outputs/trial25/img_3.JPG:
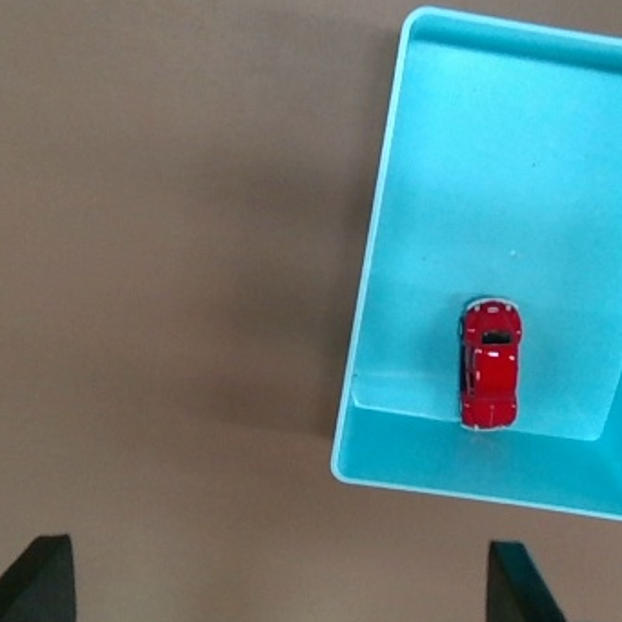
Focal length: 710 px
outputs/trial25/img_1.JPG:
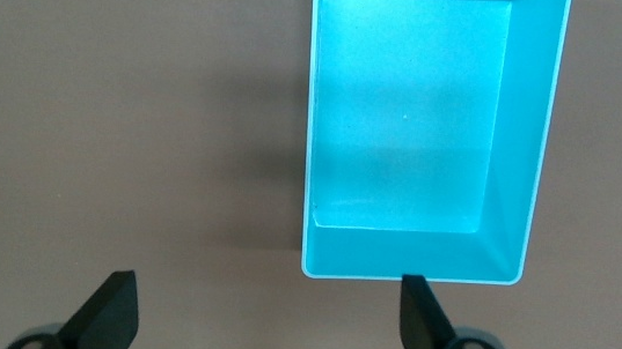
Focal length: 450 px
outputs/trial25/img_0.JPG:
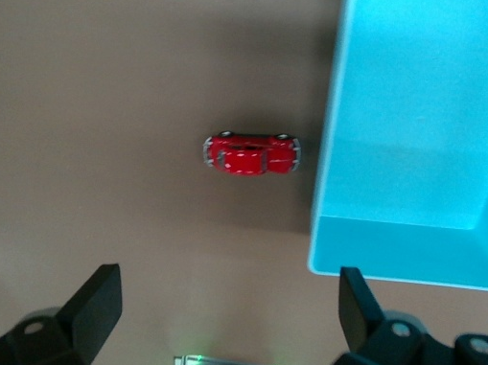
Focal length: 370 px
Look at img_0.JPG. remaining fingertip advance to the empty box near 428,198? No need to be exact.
Roughly 298 mm.

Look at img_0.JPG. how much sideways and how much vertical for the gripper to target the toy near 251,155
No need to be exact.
6 mm to the right and 13 mm up in the end effector's frame.

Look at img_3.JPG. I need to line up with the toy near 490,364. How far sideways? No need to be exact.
Maybe 134 mm to the right.

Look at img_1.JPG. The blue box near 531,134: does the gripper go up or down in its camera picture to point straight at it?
It's up.

